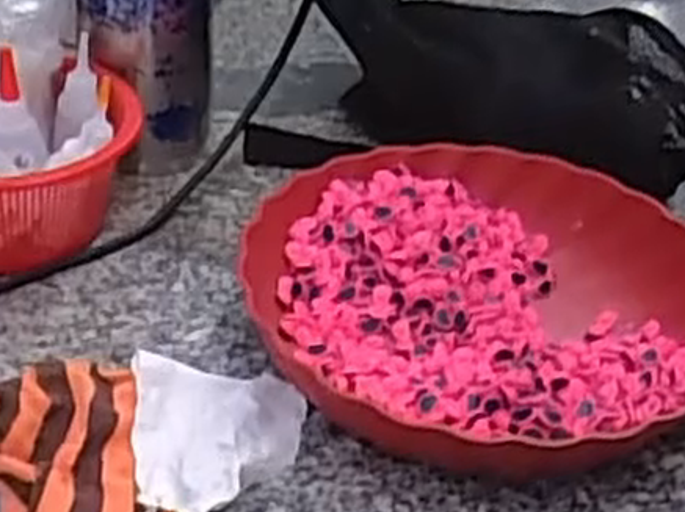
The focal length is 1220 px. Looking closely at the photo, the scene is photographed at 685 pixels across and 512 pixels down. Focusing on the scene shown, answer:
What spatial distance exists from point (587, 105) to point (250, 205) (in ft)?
0.736

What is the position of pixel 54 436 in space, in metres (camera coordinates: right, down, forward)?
(-0.130, 0.081, 0.552)

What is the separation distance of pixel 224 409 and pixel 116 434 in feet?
0.167

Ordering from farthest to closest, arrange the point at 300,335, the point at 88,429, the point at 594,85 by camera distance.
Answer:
the point at 594,85, the point at 300,335, the point at 88,429

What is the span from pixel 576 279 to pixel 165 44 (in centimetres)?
27.2

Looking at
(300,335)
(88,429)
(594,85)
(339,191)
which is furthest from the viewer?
(594,85)

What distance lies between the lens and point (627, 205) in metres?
0.677

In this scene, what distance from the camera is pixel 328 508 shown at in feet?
1.746

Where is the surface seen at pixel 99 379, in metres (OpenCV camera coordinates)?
(-0.114, 0.058, 0.575)

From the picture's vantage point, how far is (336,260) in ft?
2.135

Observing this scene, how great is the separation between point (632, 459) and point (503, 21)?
0.345m

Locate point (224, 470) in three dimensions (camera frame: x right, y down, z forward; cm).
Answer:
(-5.0, 9.1, 51.7)

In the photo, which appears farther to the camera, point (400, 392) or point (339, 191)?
point (339, 191)

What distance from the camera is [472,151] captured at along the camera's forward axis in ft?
2.348

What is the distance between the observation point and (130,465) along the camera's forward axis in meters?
0.536

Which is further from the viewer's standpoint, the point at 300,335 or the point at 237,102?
the point at 237,102

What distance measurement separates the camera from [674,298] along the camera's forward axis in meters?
0.639

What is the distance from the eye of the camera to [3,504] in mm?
509

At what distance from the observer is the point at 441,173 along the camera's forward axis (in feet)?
2.319

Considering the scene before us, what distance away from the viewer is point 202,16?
71.5cm

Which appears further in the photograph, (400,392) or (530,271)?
(530,271)

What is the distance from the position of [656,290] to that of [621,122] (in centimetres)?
15.6

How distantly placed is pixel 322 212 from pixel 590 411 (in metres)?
0.200
